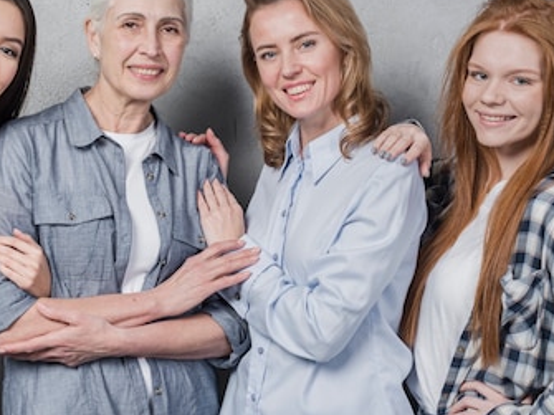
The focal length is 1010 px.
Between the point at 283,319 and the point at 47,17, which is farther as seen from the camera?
the point at 47,17

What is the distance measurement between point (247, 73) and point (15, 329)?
2.67ft

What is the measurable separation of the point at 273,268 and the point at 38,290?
1.55 ft

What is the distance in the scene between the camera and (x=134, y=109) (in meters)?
2.16

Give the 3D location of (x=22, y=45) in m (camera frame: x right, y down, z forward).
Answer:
(-0.55, -0.35, 2.16)

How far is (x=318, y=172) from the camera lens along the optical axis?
2.10 meters

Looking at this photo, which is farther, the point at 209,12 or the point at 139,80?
the point at 209,12

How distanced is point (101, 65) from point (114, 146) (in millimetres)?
178

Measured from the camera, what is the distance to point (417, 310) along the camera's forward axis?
6.88 ft

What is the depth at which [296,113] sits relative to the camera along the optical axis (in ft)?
6.97

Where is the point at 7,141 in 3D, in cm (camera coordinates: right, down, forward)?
(-56, -14, 208)

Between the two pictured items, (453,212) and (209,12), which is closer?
(453,212)

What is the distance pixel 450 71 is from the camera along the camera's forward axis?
2208 mm

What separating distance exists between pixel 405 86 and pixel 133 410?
1.20 meters

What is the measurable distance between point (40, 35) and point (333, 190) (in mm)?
1055

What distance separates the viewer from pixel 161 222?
2.14 metres

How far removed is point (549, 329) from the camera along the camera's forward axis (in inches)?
74.3

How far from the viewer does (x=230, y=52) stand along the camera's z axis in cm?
273

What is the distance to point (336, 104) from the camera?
2.15 m

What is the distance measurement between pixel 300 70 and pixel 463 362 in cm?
67

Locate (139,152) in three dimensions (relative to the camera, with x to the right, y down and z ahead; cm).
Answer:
(-30, -12, 218)
